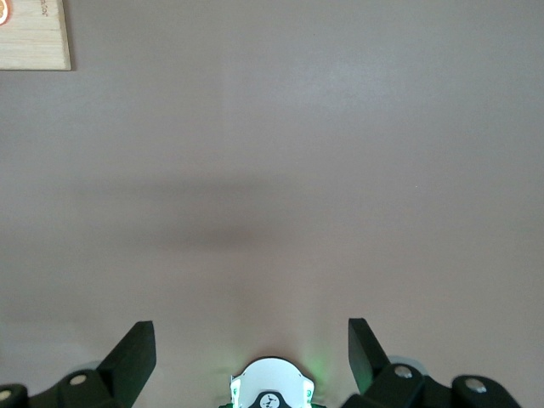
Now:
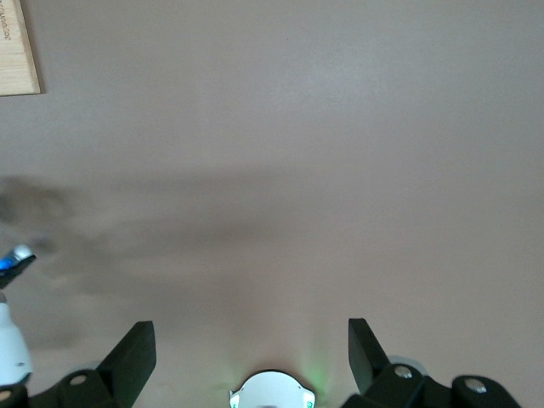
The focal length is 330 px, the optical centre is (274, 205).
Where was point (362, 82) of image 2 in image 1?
[382, 81]
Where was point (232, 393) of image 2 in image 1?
[233, 378]
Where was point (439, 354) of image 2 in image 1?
[437, 351]
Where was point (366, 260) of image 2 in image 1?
[373, 254]
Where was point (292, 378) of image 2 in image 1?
[293, 366]
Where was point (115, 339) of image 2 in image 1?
[121, 317]
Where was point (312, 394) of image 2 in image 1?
[311, 383]
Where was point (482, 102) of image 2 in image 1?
[494, 108]
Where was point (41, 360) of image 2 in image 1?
[46, 334]
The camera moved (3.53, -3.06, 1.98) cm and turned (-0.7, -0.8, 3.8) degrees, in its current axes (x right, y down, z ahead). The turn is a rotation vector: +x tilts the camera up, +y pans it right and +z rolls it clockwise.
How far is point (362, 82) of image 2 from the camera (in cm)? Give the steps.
In image 1: (382, 81)
Lens distortion: small
Corrected for the turn = (382, 81) rotated by (0.7, 0.8, -3.8) degrees = (379, 69)
Shift in x = 379 - 362 = 17 px
Pixels from centre = 379 - 274 = 105 px
Depth = (focal length × move right - pixels from centre × move ahead) / shift = (330 × 3.53 - 105 × 1.98) / 17 = (1164.9 - 207.9) / 17 = 957 / 17 = 56.3 cm
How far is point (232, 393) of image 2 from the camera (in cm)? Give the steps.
In image 1: (233, 378)
Lens distortion: small
Corrected for the turn = (233, 378) rotated by (0.7, 0.8, -3.8) degrees = (249, 375)
Shift in y = 375 - 393 = -18 px
Pixels from centre = 375 - 205 = 170 px
Depth = (focal length × move down - pixels from centre × move ahead) / shift = (330 × (-3.06) - 170 × 1.98) / (-18) = (-1009.8 - 336.6) / (-18) = -1346.4 / (-18) = 74.8 cm
